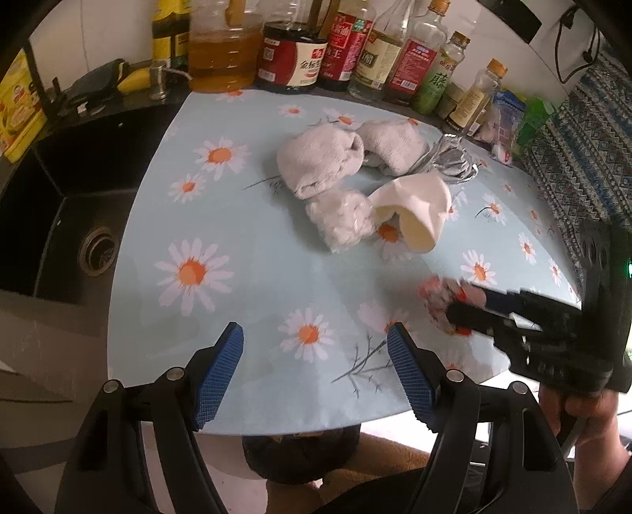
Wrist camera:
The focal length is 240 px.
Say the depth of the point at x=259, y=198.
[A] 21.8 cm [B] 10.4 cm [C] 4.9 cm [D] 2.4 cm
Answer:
A
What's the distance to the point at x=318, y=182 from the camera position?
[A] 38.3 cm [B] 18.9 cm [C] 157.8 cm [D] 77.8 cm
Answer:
B
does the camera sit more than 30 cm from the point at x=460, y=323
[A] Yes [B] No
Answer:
B
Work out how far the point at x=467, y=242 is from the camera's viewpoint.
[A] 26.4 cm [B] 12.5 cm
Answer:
A
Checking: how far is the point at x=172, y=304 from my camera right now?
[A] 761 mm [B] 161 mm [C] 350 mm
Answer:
B
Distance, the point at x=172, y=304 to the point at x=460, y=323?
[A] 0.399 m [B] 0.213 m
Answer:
B
